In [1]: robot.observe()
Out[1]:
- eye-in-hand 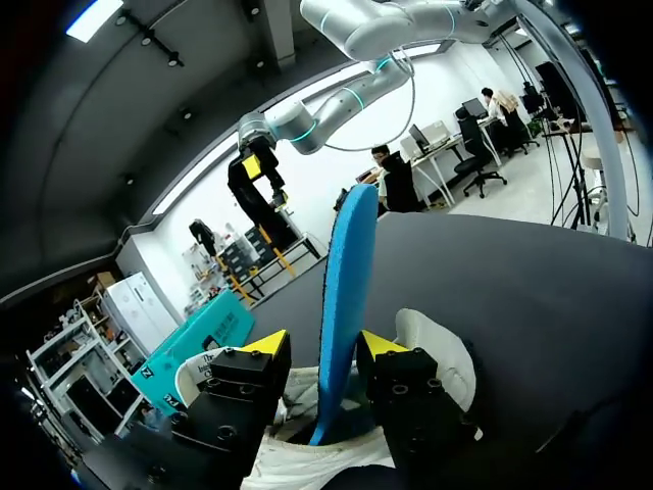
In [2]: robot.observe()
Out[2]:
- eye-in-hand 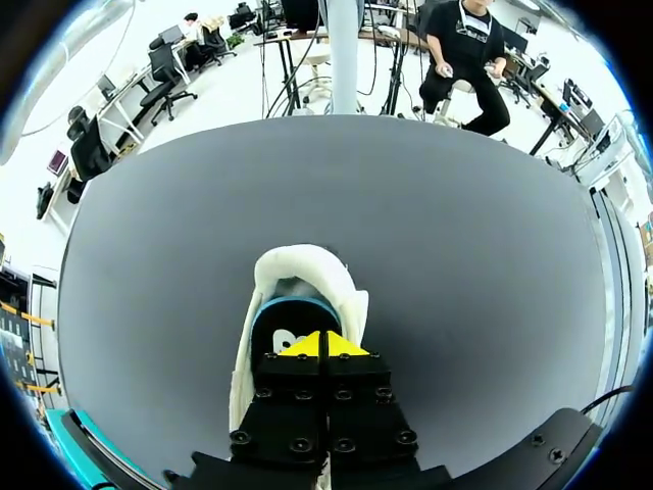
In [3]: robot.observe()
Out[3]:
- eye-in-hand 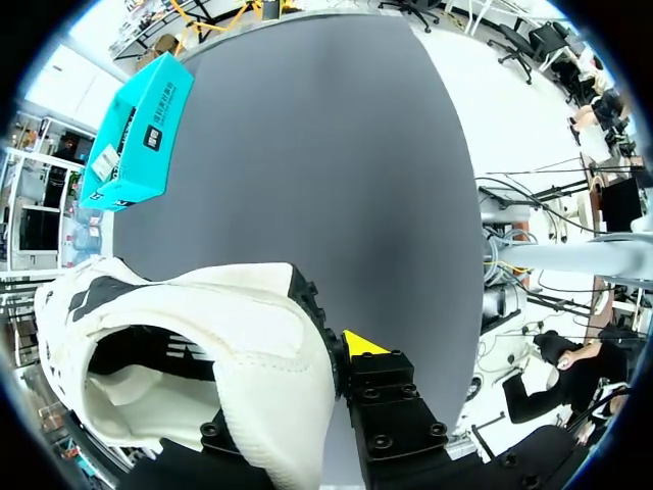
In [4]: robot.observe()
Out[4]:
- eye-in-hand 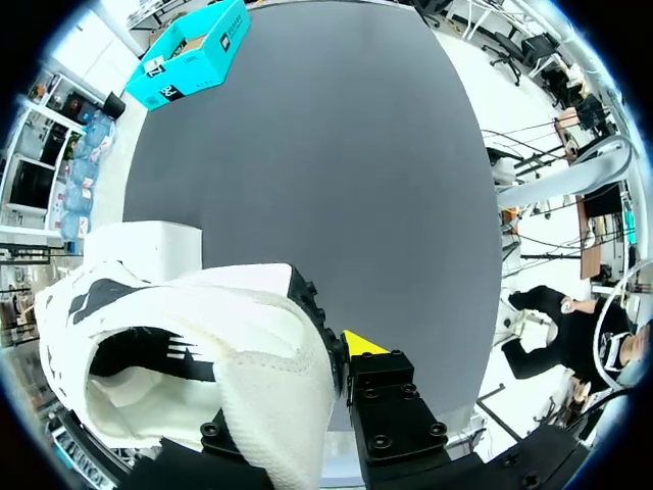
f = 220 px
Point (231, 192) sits 40cm from the camera.
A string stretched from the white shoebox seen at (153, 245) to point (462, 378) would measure 70cm.
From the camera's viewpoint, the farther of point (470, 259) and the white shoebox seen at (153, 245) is point (470, 259).
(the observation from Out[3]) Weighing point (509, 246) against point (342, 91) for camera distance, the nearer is point (342, 91).
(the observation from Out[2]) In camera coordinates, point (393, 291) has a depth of 21cm.
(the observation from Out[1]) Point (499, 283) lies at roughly 21cm from the camera.
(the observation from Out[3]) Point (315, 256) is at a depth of 37cm.
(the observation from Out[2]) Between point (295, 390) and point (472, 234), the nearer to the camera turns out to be point (295, 390).
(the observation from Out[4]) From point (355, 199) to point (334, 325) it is 24cm.
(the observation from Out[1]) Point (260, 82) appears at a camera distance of 243cm.
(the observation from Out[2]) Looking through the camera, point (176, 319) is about 21cm away.
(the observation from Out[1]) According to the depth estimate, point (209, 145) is 260cm from the camera.
